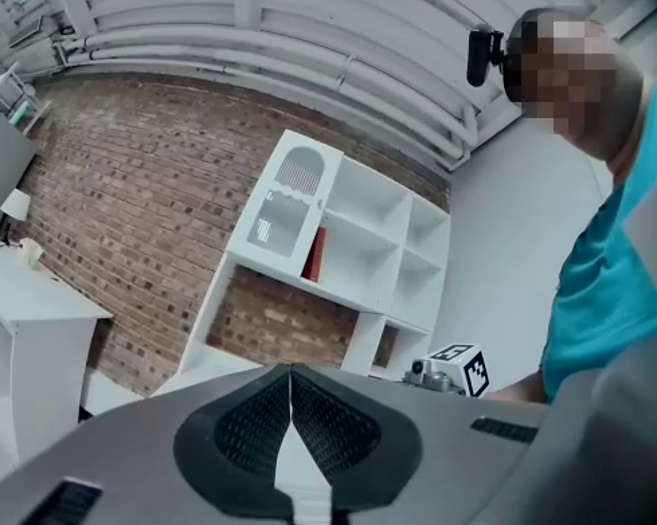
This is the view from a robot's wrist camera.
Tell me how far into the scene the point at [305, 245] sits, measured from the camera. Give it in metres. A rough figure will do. 0.77 metres.
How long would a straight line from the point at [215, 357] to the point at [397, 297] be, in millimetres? About 992 millimetres.
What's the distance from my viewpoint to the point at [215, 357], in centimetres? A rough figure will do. I'd say 78 centimetres.
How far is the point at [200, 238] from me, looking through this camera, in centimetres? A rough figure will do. 93 centimetres or so.
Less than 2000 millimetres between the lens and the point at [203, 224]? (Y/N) Y
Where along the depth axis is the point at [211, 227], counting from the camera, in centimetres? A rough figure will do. 96 centimetres from the camera.
